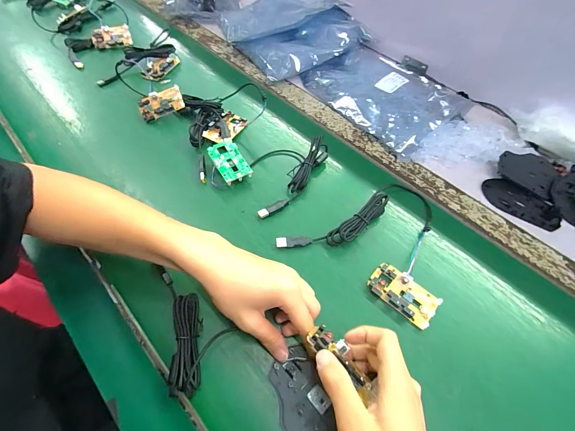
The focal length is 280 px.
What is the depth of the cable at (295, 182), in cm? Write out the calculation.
Edges: (321, 136), (259, 218)
Real span ≈ 15.6 cm
Apparent span = √((321 − 259)² + (218 − 136)²) = 103 px
Distance = focal length × real span / apparent span = 280 × 15.6 / 103 = 42.4 cm
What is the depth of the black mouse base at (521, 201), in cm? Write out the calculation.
Edges: (481, 184), (560, 225)
Real span ≈ 13.3 cm
Apparent span = √((560 − 481)² + (225 − 184)²) = 89 px
Distance = focal length × real span / apparent span = 280 × 13.3 / 89 = 41.8 cm
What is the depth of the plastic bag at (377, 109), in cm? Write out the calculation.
Edges: (301, 74), (473, 105)
Real span ≈ 32.9 cm
Apparent span = √((473 − 301)² + (105 − 74)²) = 175 px
Distance = focal length × real span / apparent span = 280 × 32.9 / 175 = 52.6 cm
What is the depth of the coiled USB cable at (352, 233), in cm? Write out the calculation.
Edges: (275, 238), (412, 267)
Real span ≈ 18.7 cm
Apparent span = √((412 − 275)² + (267 − 238)²) = 140 px
Distance = focal length × real span / apparent span = 280 × 18.7 / 140 = 37.4 cm
